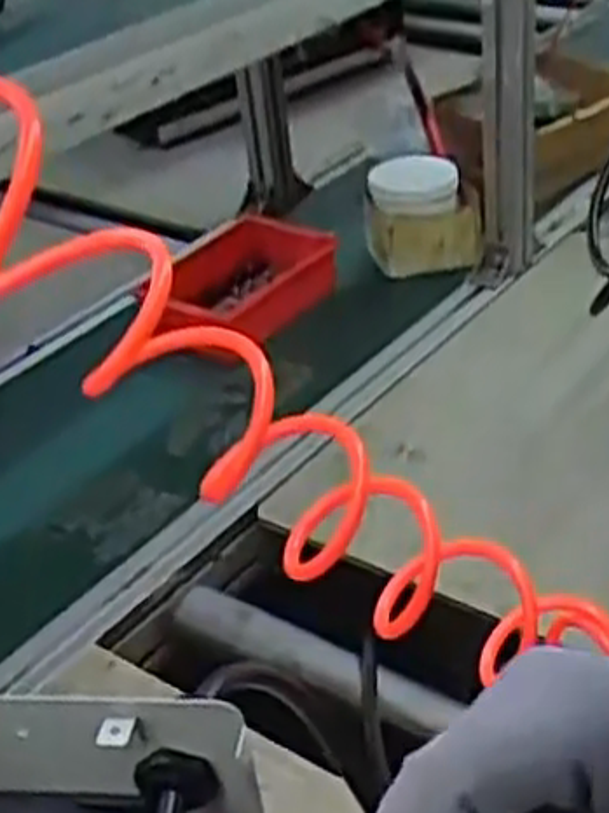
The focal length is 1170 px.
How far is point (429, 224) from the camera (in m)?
1.349
